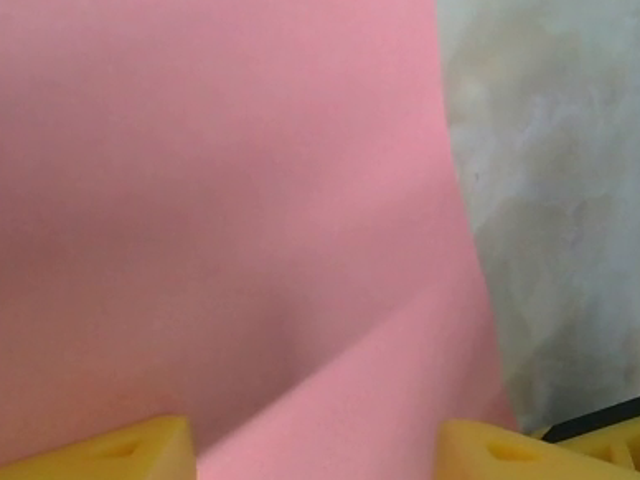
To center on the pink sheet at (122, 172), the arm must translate left.
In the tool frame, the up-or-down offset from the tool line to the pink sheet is 1.5 inches up.
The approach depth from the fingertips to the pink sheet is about 0.4 inches.
